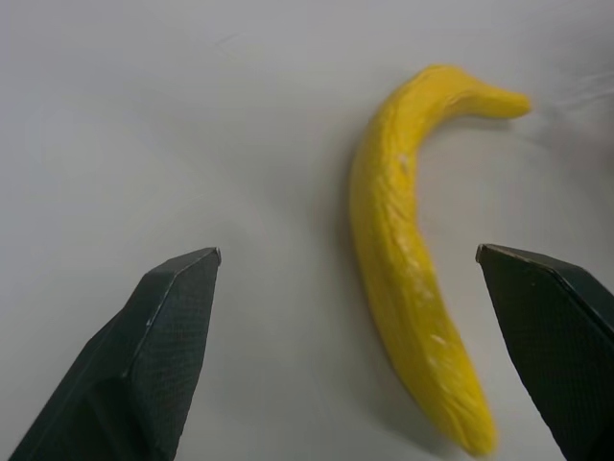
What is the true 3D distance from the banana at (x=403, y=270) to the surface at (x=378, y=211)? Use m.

Somewhere around 0.021 m.

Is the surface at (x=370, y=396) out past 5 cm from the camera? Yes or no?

yes

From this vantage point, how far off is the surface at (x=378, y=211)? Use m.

That's 0.126 m.

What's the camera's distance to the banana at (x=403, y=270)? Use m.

Close to 0.118 m.

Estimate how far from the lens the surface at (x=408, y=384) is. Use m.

Close to 0.120 m.

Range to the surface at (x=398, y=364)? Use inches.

4.7 in.

